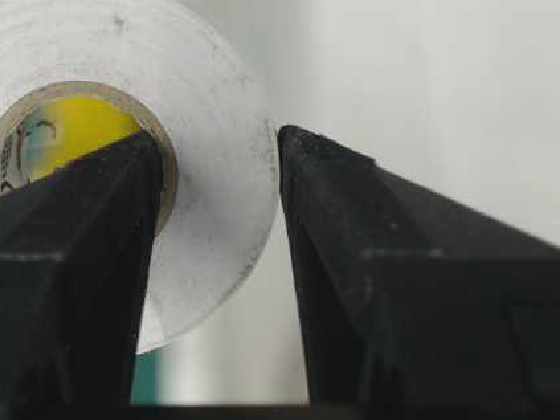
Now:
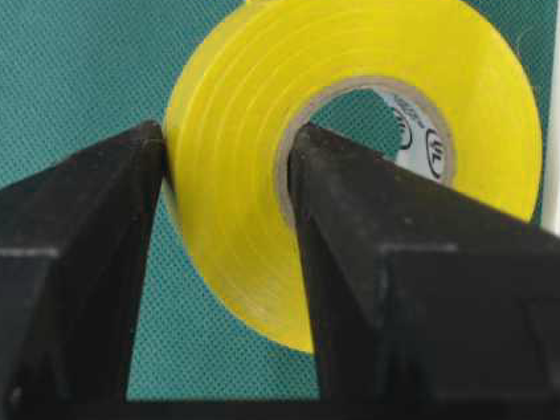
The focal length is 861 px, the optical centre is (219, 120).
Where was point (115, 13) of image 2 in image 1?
out of view
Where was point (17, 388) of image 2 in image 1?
on the gripper
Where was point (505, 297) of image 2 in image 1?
on the gripper
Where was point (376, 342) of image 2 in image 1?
on the gripper
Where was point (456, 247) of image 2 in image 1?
on the gripper
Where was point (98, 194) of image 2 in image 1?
on the gripper
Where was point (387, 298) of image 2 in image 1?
on the gripper
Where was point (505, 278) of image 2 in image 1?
on the gripper
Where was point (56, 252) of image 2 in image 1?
on the gripper
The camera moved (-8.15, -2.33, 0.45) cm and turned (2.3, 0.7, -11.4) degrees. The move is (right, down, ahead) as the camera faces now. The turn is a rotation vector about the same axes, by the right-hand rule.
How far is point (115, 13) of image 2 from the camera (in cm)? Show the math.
Same point in image 1: out of view, so can't triangulate
Depth by eye ≈ 22.4 cm
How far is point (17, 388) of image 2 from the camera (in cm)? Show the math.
Same point in image 1: it moves with the camera, so can't triangulate
Depth by eye ≈ 8.0 cm
